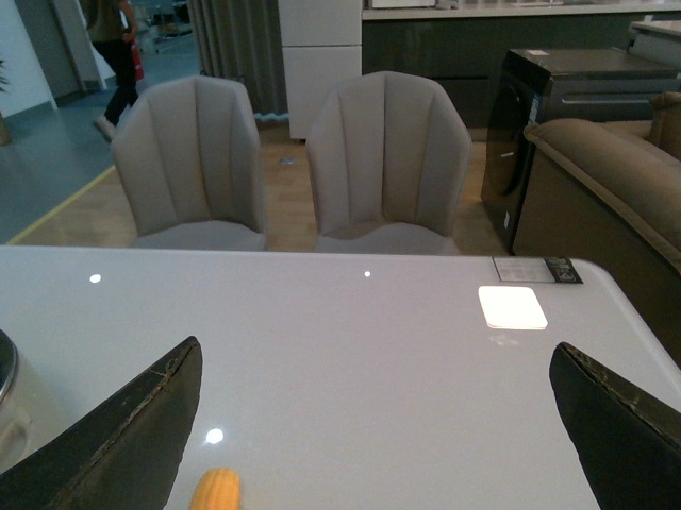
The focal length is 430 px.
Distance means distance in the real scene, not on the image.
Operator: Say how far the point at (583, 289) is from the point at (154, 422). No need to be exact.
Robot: 77 cm
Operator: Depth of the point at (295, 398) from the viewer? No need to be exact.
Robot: 53 cm
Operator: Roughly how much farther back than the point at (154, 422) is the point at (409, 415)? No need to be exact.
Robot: 43 cm
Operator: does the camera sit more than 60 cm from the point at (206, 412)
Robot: no
